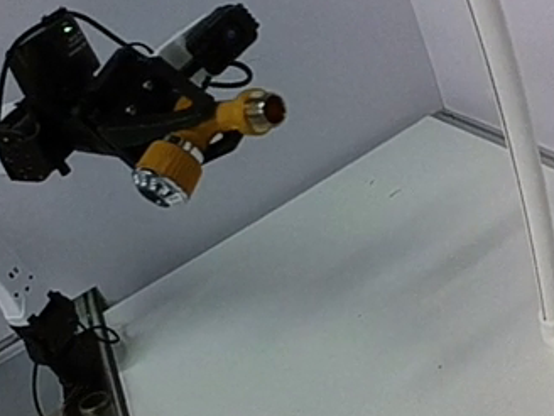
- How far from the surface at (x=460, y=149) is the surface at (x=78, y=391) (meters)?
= 0.72
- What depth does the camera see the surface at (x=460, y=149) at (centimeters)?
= 95
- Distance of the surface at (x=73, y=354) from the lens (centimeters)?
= 79
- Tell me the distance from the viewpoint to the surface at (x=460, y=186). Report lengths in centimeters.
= 87
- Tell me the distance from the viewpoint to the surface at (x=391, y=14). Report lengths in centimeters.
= 102
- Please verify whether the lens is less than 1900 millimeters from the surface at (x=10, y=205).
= Yep
